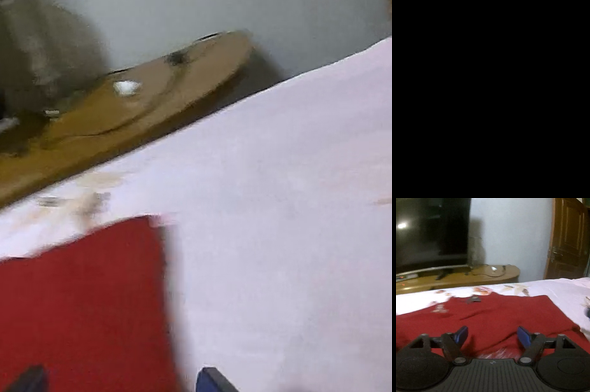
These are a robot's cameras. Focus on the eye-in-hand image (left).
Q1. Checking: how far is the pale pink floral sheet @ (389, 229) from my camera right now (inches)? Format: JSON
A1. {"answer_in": 10.7}

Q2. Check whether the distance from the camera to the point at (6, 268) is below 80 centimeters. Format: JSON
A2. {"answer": true}

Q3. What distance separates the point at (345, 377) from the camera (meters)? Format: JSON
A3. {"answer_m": 0.198}

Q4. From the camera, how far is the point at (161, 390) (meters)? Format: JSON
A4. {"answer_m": 0.214}

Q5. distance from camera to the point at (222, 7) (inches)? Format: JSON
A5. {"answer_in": 43.9}

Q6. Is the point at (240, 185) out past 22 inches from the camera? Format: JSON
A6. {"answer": false}

